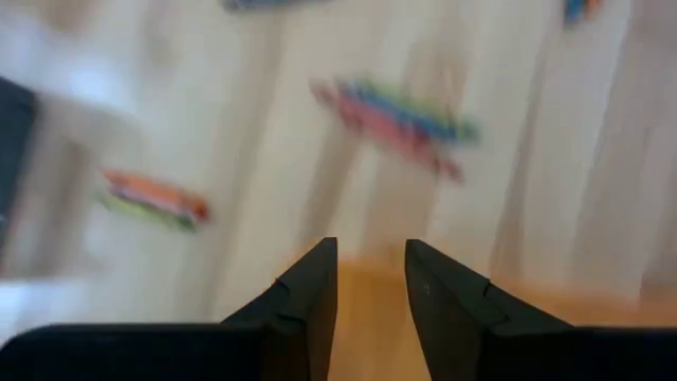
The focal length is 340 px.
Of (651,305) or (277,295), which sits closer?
(277,295)

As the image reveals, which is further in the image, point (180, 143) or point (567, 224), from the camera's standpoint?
point (180, 143)

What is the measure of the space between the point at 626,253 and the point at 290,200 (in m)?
0.227

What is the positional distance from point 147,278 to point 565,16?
1.188ft

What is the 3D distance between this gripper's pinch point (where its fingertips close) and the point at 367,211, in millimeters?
137

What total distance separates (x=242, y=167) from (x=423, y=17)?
6.87 inches

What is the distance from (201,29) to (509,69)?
239mm

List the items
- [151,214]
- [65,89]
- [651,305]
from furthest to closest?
[65,89] > [151,214] > [651,305]

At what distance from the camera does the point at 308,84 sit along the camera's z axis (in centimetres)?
25.9

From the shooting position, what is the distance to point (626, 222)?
0.717 feet

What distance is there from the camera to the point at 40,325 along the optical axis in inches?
11.16

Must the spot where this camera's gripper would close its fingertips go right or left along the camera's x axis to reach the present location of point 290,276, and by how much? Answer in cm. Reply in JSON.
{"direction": "left", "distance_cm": 2.1}

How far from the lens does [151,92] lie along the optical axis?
0.280 meters

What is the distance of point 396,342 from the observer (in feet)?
0.779

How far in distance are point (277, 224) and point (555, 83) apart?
8.60 inches

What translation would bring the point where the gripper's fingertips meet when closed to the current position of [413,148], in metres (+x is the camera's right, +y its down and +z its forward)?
(0.040, -0.051, 0.133)

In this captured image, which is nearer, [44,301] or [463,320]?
[463,320]

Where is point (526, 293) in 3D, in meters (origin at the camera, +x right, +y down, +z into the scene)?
(0.123, 0.066, 0.226)

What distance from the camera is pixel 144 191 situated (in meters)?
0.274

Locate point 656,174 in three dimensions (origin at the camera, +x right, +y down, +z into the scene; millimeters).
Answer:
(202, -13, 218)

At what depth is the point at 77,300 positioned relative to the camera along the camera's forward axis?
27.9 cm

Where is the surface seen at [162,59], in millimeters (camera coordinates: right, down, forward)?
(-148, -110, 280)

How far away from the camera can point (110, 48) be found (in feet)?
0.949

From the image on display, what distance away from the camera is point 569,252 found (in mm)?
223

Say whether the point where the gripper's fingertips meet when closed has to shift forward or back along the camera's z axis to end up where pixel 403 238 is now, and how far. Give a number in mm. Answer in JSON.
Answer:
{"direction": "forward", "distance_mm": 131}

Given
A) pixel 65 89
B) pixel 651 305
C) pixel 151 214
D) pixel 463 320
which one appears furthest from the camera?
pixel 65 89

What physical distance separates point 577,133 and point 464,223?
95mm
